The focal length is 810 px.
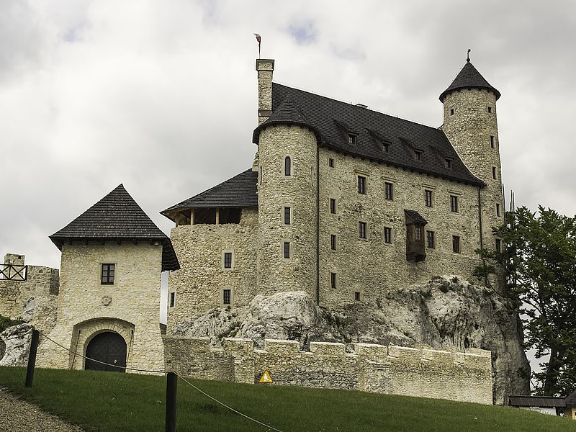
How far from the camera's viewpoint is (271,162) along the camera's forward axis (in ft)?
153

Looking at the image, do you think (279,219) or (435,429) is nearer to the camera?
(435,429)

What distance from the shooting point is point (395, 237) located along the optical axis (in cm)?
5090

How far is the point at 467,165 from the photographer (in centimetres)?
5762

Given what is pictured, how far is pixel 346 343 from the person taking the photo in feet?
144

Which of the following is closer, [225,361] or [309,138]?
[225,361]

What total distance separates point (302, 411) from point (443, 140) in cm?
3935

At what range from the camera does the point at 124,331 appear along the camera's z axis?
30.2 metres

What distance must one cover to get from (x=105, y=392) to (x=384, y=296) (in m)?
29.3

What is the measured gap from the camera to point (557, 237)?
50.5m

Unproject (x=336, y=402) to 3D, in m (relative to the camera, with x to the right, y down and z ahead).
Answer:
(1.58, 6.06, 26.28)

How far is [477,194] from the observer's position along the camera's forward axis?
56024mm

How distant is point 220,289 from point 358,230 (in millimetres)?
9131

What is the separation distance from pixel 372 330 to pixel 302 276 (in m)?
5.62

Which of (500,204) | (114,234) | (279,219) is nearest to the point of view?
(114,234)

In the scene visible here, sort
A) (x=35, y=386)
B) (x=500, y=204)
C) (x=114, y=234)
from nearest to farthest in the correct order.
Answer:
(x=35, y=386)
(x=114, y=234)
(x=500, y=204)

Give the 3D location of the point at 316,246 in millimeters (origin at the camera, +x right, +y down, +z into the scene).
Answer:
(1645, 1769, 46637)

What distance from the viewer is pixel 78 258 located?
3076 cm

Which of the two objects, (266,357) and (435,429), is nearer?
(435,429)

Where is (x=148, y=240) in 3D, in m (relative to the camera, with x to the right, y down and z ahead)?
(-5.29, 0.92, 30.74)

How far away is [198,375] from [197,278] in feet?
50.3

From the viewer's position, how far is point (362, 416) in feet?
78.8

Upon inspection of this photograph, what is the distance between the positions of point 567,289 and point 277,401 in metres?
30.2
